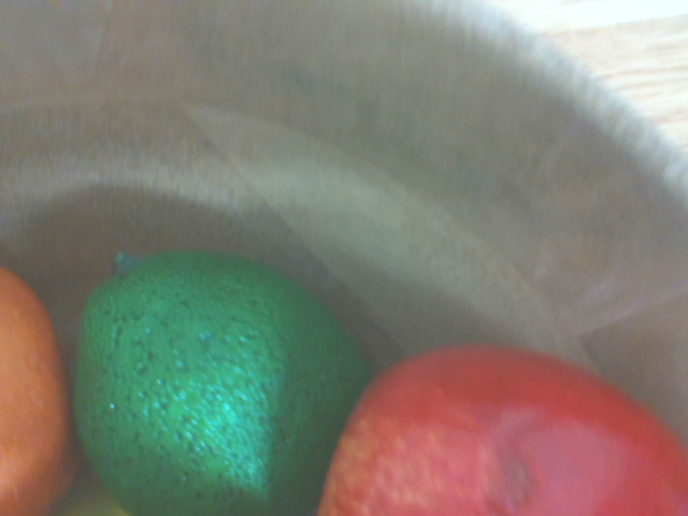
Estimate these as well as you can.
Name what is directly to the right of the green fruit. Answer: A red fruit that looks like an apple is to the right of the green fruit.
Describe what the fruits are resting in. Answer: A brownish wooden-looking bowl
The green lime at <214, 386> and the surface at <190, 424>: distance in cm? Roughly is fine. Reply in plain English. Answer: About 1 cm, straight-line.
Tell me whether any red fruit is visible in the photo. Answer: Yes, a red fruit is visible.
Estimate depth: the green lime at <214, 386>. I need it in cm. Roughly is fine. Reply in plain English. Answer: The camera is 14 cm from the green lime at <214, 386>.
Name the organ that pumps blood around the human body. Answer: The heart pumps blood around the human body.
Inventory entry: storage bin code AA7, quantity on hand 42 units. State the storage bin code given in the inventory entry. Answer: The storage bin code is AA7.
